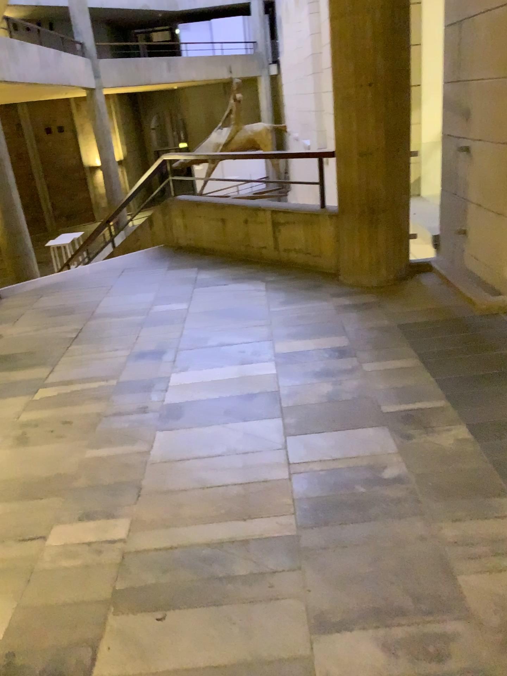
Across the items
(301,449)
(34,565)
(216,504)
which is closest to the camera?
(34,565)

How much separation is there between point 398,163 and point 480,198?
601mm

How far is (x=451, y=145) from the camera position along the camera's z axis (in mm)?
4145

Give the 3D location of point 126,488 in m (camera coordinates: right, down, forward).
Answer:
(-0.50, 0.63, 2.24)

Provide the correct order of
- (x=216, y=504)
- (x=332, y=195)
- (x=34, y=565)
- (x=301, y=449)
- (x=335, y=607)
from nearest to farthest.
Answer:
1. (x=335, y=607)
2. (x=34, y=565)
3. (x=216, y=504)
4. (x=301, y=449)
5. (x=332, y=195)

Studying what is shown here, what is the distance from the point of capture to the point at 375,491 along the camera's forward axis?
206cm

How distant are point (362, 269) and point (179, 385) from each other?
1842mm

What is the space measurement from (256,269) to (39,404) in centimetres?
241

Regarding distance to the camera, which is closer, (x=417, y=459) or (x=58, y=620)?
(x=58, y=620)

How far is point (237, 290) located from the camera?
4430mm

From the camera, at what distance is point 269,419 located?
2.61 m

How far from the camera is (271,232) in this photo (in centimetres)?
491

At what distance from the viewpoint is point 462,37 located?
3.85 meters

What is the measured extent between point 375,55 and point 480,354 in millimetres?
2036

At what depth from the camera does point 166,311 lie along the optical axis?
4.16 m

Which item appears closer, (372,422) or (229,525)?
(229,525)

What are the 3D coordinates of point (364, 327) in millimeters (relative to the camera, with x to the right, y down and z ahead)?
(694, -20, 3479)

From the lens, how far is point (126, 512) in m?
2.11

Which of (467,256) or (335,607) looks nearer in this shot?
(335,607)

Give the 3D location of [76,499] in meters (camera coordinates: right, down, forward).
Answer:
(-0.69, 0.66, 2.22)

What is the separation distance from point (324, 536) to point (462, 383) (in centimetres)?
119

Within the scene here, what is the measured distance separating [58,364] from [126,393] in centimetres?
73

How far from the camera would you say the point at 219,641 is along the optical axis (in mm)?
1569
